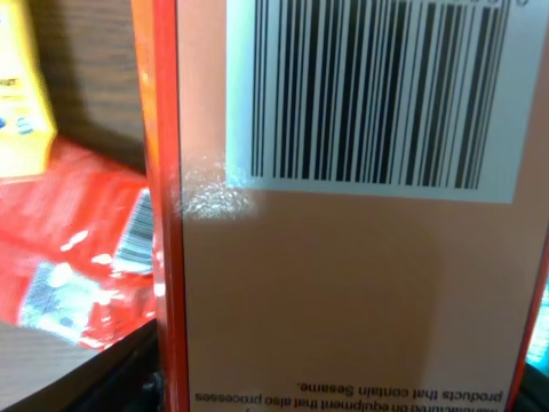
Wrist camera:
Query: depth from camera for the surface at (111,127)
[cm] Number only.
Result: 21.6
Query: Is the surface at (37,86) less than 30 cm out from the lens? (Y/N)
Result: Y
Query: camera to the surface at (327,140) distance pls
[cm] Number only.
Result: 5.2
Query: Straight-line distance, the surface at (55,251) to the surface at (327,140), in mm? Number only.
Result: 184
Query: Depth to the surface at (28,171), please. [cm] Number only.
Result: 18.6
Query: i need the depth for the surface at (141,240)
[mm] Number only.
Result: 195
